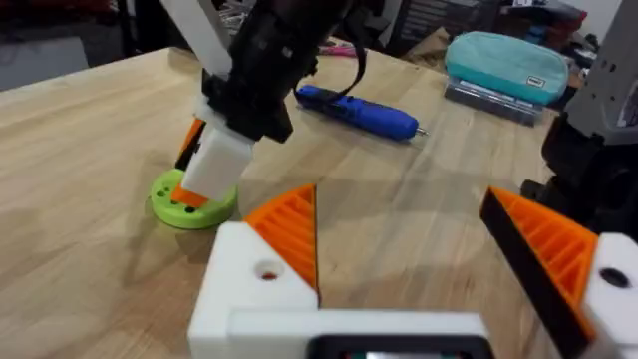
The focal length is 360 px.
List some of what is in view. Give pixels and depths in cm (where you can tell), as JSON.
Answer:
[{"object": "ring", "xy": [174, 208]}, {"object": "teal pouch", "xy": [508, 64], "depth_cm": 75.3}, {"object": "screwdriver", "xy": [359, 112], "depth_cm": 57.5}]

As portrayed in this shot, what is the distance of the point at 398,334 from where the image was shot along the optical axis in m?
0.107

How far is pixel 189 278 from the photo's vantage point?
32.2 cm

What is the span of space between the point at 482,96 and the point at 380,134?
295 mm

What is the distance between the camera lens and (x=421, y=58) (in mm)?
1547

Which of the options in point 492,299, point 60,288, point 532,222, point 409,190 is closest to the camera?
point 532,222

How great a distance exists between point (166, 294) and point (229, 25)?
0.580 m

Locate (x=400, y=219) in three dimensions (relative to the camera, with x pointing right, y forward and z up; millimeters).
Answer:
(101, 436, -44)

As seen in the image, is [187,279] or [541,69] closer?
[187,279]

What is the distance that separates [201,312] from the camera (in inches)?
4.91

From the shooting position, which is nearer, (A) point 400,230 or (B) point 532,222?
(B) point 532,222

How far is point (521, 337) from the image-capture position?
333mm

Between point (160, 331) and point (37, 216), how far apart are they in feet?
0.596

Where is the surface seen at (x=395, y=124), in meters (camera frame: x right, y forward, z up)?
(0.123, 0.564, 0.092)

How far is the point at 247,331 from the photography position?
0.113 metres

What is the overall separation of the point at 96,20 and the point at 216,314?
12.187ft

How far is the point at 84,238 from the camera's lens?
0.337m

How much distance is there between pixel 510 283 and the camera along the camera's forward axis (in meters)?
0.383
